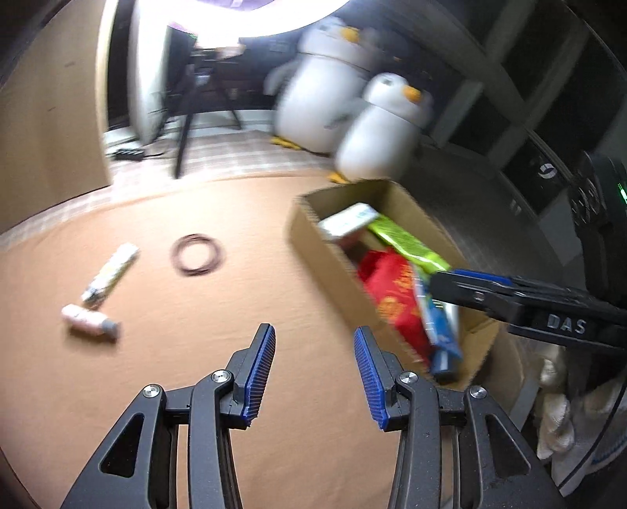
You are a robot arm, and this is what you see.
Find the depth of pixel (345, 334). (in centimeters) I'd say 24.6cm.
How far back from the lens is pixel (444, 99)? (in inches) Approximately 22.9in.
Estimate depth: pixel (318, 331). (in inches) Around 9.4in.
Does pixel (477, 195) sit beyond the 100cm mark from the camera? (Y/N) N
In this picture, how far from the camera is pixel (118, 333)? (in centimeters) 16.9cm or so.
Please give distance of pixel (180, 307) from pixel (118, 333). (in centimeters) It's about 7.4cm.
